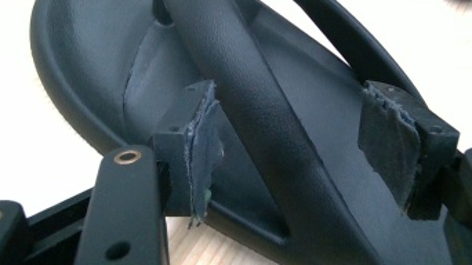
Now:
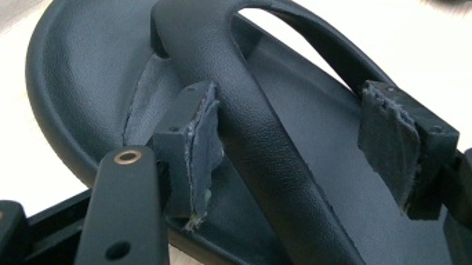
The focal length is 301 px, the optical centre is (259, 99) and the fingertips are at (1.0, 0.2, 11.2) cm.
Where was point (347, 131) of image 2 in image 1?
[343, 105]
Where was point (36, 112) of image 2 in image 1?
[40, 69]
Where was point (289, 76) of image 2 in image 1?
[285, 46]
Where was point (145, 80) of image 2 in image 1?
[146, 45]
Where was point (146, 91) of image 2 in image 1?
[147, 55]
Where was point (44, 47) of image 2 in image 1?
[49, 8]
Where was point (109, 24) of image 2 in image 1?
out of view
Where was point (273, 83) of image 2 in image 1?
[271, 53]
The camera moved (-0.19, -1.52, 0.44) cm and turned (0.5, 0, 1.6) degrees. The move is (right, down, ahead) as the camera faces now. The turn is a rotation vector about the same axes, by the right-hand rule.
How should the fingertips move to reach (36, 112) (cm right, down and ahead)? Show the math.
In image 1: (40, 69)
Lens distortion: small
Corrected for the turn = (40, 69) rotated by (-0.5, 0, -1.6) degrees = (39, 78)
Parallax in y = 78 - 112 = -34 px
Pixels from centre = 78 - 99 = -21 px
Depth = (focal length · move down - pixels from centre · move ahead) / parallax = (301 · (-1.52) - (-21) · 0.44) / (-34) = (-457.52 - (-9.24)) / (-34) = -448.28 / (-34) = 13.2 cm
Right of the camera = (x - centre x) · depth / focal length = (36 - 259) · 13.2 / 301 = -9.8 cm
Down from the camera = (y - centre y) · depth / focal length = (112 - 99) · 13.2 / 301 = 0.6 cm
From the fingertips = (right, down, depth) - fingertips = (-9.8, 0.6, 13.2) - (1.0, 0.2, 11.2) = (-10.8, 0.4, 2.0) cm
Between the fingers? no
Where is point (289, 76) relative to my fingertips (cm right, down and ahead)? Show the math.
In image 1: (285, 46)
Lens distortion: small
Corrected for the turn = (285, 46) rotated by (-0.5, 0, -1.6) degrees = (284, 48)
Parallax in y = 48 - 76 = -28 px
Pixels from centre = 48 - 99 = -51 px
Depth = (focal length · move down - pixels from centre · move ahead) / parallax = (301 · (-1.52) - (-51) · 0.44) / (-28) = (-457.52 - (-22.44)) / (-28) = -435.08 / (-28) = 15.5 cm
Right of the camera = (x - centre x) · depth / focal length = (289 - 259) · 15.5 / 301 = 1.5 cm
Down from the camera = (y - centre y) · depth / focal length = (76 - 99) · 15.5 / 301 = -1.2 cm
From the fingertips = (right, down, depth) - fingertips = (1.5, -1.2, 15.5) - (1.0, 0.2, 11.2) = (0.5, -1.4, 4.3) cm
Between the fingers? no
